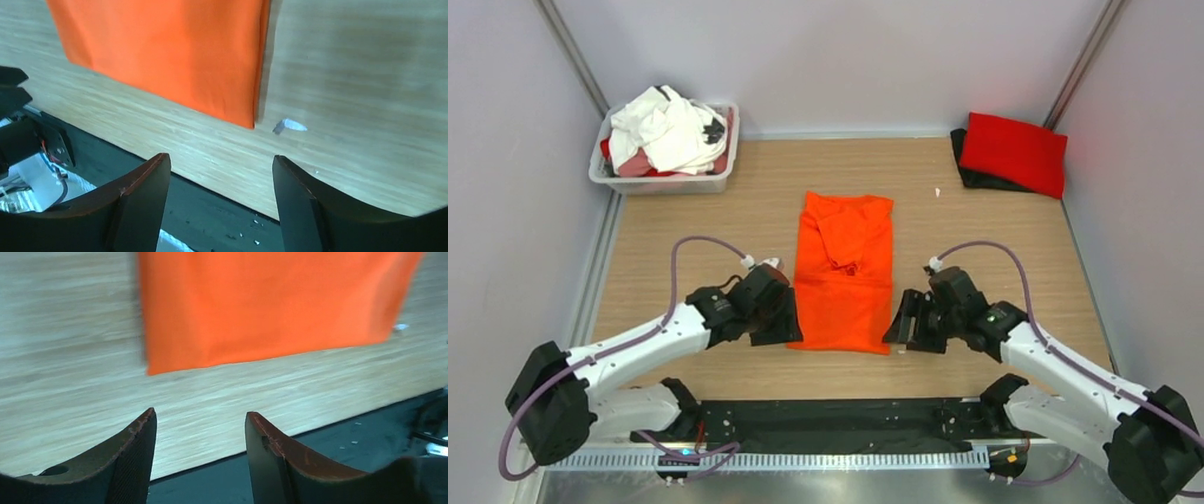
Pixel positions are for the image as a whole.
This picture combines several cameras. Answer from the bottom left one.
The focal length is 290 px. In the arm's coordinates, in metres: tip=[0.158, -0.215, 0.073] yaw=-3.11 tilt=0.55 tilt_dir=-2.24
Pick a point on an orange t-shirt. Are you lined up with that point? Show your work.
Orange t-shirt: pixel (268, 275)
Going straight down, the gripper lands at: (170, 371)
Offset right in the image ≈ 0.064 m
Offset up in the image ≈ 0.060 m
Image right, in the arm's axes = (cos(yaw), sin(yaw)) = (cos(-3.11), sin(-3.11)) = (-1.000, -0.032)
Image up, in the arm's axes = (-sin(yaw), cos(yaw)) = (0.032, -1.000)
Move = offset right * image right + offset up * image up = 0.064 * (-1.000, -0.032) + 0.060 * (0.032, -1.000) = (-0.062, -0.062) m
Goal = tip + move = (0.158, -0.215) + (-0.062, -0.062) = (0.096, -0.277) m
Distance to move = sqrt((-0.062)^2 + (-0.062)^2) = 0.088 m
Lined up (within 0.02 m)? 0.088 >= 0.02, so no
